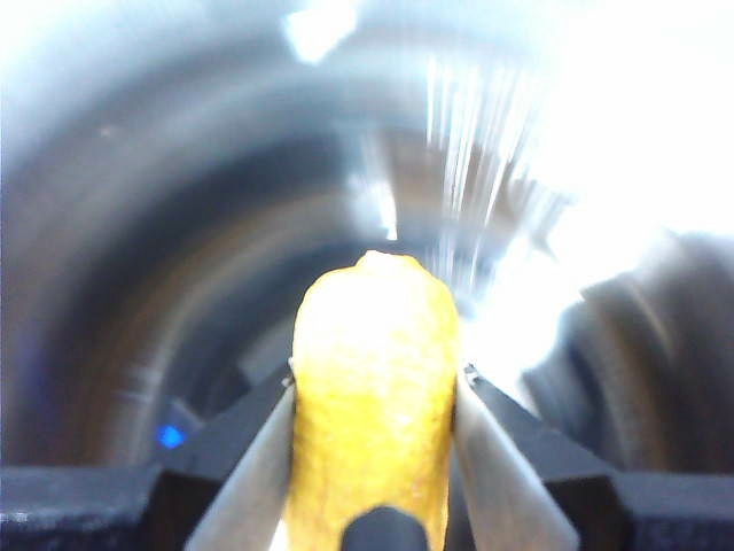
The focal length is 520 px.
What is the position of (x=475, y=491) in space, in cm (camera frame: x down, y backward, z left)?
(4.8, -11.4, -2.2)

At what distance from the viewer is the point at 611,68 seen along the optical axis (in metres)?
0.132

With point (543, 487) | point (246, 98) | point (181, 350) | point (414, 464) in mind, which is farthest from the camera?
point (181, 350)

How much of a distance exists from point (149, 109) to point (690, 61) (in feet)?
0.461

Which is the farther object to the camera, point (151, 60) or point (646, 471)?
point (646, 471)

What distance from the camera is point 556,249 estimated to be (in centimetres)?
17.2

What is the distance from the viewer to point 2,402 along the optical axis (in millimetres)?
143

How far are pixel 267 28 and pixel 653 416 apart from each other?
0.551 ft

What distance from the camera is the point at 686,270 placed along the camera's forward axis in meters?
0.142

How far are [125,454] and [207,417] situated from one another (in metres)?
0.030

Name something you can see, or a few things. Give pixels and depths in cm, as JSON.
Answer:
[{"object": "corn", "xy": [373, 402], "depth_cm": 10.6}]

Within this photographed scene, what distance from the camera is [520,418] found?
100 mm

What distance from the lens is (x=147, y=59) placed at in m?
0.139

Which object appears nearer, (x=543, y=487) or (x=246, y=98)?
(x=543, y=487)

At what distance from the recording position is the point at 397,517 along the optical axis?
92mm

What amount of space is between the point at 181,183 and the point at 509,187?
0.103m

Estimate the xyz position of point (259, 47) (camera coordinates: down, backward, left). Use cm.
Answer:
(-6.2, -14.2, 3.2)

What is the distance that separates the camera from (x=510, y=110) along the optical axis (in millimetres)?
149
